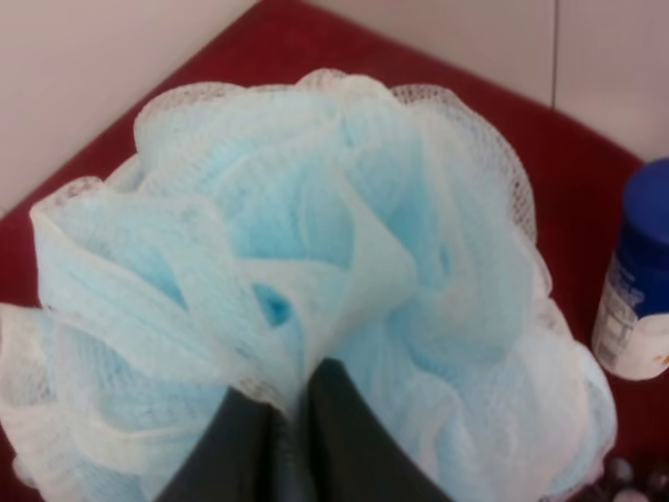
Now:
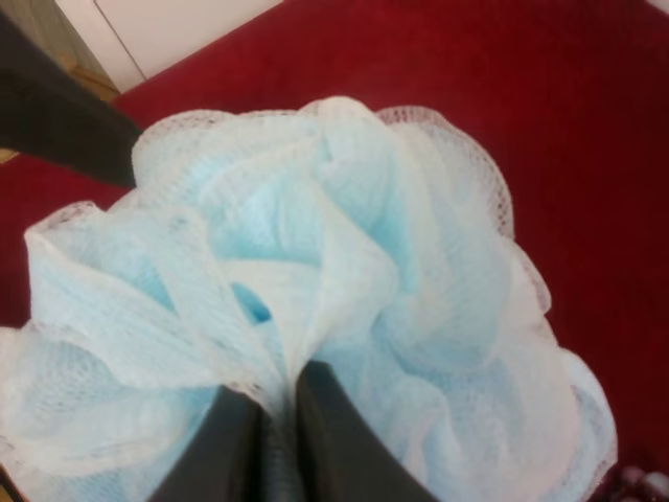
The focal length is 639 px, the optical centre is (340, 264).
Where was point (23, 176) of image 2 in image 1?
out of view
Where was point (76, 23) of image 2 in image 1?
out of view
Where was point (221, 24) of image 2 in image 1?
[75, 147]
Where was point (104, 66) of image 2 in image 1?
out of view
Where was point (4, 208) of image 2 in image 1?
out of view
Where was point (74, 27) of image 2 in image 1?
out of view
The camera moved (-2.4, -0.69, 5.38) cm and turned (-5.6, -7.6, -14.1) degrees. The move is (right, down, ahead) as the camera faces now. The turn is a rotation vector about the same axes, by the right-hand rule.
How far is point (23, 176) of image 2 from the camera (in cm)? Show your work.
In image 1: out of view, so can't triangulate
Estimated depth ≈ 57.8 cm
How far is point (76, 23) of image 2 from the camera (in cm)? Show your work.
In image 1: out of view, so can't triangulate
Estimated depth ≈ 61.2 cm
